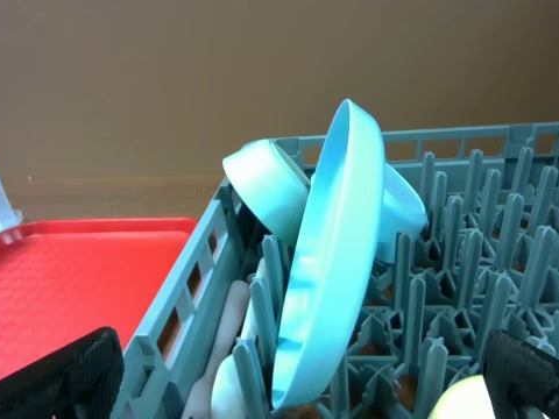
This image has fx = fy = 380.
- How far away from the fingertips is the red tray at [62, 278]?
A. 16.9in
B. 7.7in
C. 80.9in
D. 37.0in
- A
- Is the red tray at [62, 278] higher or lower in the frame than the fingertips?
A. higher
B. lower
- A
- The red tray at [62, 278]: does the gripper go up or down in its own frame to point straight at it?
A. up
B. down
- B
